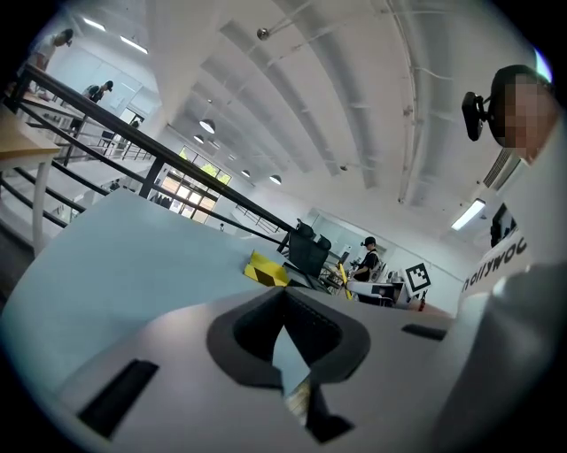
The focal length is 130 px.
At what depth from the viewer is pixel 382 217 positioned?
384.7 centimetres

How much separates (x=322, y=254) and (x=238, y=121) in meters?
5.099

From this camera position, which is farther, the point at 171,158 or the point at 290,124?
the point at 290,124

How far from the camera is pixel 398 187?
3211 mm

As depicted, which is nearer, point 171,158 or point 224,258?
point 224,258

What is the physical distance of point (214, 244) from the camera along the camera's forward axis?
22.47 inches

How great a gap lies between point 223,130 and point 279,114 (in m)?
2.688

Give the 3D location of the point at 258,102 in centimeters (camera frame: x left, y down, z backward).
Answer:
(73.1, -356.5, -304.7)

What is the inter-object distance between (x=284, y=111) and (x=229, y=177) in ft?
15.047

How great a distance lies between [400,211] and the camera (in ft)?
11.468

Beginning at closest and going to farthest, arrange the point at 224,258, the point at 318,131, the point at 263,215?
the point at 224,258
the point at 263,215
the point at 318,131

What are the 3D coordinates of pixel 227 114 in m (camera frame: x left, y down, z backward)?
(1.958, -3.847, -3.684)

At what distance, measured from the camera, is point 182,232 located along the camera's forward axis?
0.478 meters

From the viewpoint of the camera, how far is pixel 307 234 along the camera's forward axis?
153.9 cm

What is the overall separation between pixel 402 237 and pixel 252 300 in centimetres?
501.9

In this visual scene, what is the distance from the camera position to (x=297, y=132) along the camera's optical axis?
3724 mm

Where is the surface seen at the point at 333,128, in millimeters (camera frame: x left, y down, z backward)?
(-1312, -2518, -2947)

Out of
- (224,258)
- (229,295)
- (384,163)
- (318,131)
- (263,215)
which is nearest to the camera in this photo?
(229,295)

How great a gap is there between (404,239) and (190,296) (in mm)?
5061

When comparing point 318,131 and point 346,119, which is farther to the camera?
point 318,131

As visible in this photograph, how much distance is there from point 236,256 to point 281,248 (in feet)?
3.334

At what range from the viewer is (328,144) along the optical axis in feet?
11.881

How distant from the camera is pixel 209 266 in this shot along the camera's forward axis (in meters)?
0.399
